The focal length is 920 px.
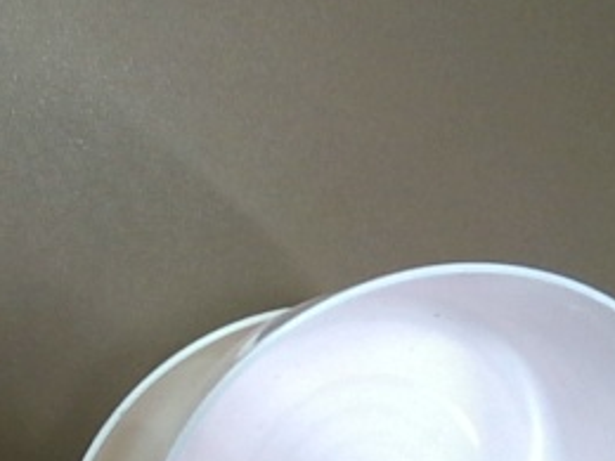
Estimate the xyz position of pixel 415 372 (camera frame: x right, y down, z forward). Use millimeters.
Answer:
(23, 32, 208)

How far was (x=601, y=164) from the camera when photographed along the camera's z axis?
0.894 ft

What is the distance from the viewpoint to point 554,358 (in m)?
0.19

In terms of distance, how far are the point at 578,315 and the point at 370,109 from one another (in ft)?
0.31

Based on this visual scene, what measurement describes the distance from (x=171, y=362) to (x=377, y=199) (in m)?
0.07

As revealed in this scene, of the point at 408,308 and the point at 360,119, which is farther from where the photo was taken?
the point at 360,119

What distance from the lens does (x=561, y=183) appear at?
0.882 ft

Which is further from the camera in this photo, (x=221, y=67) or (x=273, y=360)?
(x=221, y=67)

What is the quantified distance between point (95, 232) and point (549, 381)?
11.3 centimetres

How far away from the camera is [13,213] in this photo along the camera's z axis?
0.22m

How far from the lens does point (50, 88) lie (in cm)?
22.6

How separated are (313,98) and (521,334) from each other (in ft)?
0.29

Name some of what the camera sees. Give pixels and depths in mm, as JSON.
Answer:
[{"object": "white bowl", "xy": [140, 447], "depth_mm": 225}]

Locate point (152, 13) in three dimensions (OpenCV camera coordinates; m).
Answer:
(-0.040, -0.056, 0.233)

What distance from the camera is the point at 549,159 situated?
26.8 centimetres

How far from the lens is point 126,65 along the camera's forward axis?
0.23 metres

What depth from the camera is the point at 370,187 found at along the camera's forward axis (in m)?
0.25

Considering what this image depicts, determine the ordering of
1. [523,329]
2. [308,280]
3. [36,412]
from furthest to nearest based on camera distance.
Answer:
[308,280]
[36,412]
[523,329]
